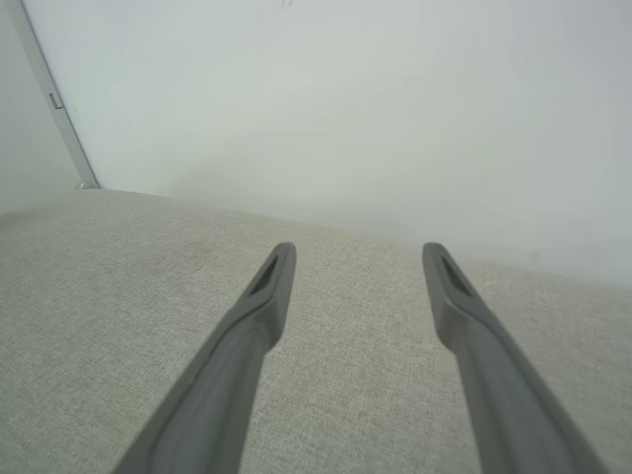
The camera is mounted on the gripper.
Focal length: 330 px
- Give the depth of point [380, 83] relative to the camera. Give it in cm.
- About 45.2 centimetres
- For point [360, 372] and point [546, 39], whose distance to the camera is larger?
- Point [546, 39]
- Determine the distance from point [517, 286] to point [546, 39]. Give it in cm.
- About 29.7 centimetres
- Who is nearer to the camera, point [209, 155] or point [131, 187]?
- Point [209, 155]
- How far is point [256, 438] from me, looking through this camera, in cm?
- About 17.8 centimetres
